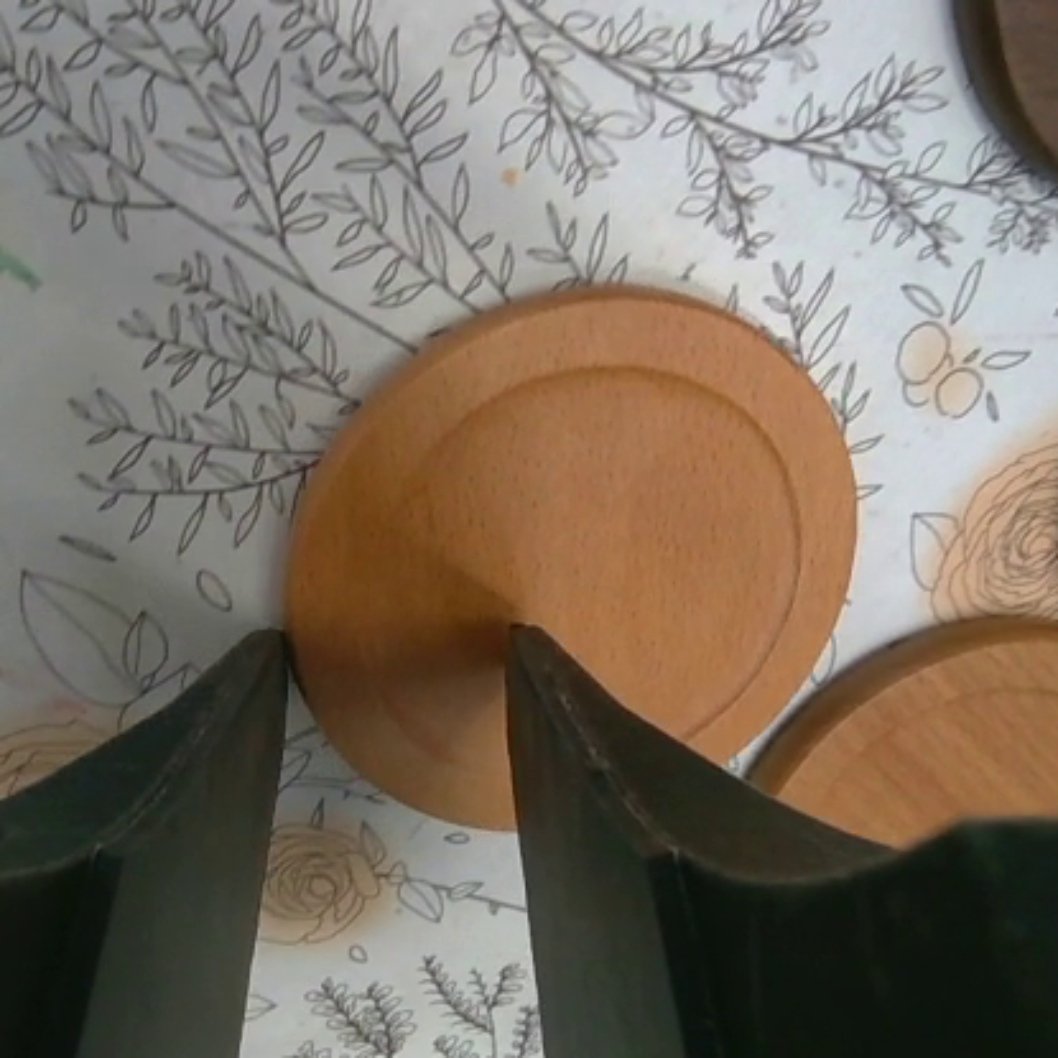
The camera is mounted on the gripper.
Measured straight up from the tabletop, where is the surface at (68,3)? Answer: Its height is 0.0 cm.
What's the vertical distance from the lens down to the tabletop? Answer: The camera is at 13.3 cm.
